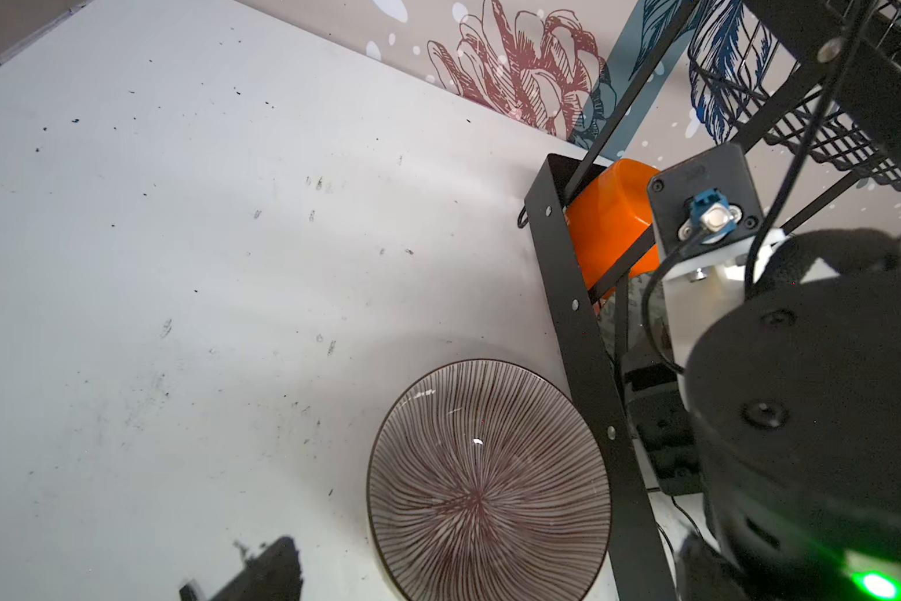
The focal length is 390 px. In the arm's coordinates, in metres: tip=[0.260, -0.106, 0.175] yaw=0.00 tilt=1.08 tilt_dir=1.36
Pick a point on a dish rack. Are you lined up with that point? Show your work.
Dish rack: at (586, 357)
Where the gripper would land if lowered vertically: (409, 575)
Error right in the image ~ 0.125 m
Error up in the image ~ 0.134 m
Image right, in the arm's axes = (cos(yaw), sin(yaw)) = (cos(0.00), sin(0.00)) = (1.000, 0.000)
Image up, in the arm's axes = (-sin(yaw), cos(yaw)) = (0.000, 1.000)
Move = error right * image right + error up * image up = 0.125 * (1.000, 0.000) + 0.134 * (0.000, 1.000) = (0.125, 0.134) m
Goal = tip + move = (0.260, -0.106) + (0.125, 0.134) = (0.385, 0.028) m
Length of the move = sqrt(0.125**2 + 0.134**2) = 0.183 m
Lined up (within 0.02 m)? 0.183 >= 0.02, so no
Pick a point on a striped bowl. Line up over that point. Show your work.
Striped bowl: at (487, 502)
Where the gripper would land if lowered vertically: (409, 575)
Error right in the image ~ 0.046 m
Error up in the image ~ 0.035 m
Image right, in the arm's axes = (cos(yaw), sin(yaw)) = (cos(0.00), sin(0.00)) = (1.000, 0.000)
Image up, in the arm's axes = (-sin(yaw), cos(yaw)) = (0.000, 1.000)
Move = error right * image right + error up * image up = 0.046 * (1.000, 0.000) + 0.035 * (0.000, 1.000) = (0.046, 0.035) m
Goal = tip + move = (0.260, -0.106) + (0.046, 0.035) = (0.306, -0.071) m
Length of the move = sqrt(0.046**2 + 0.035**2) = 0.058 m
Lined up already (within 0.02 m)? 0.058 >= 0.02, so no
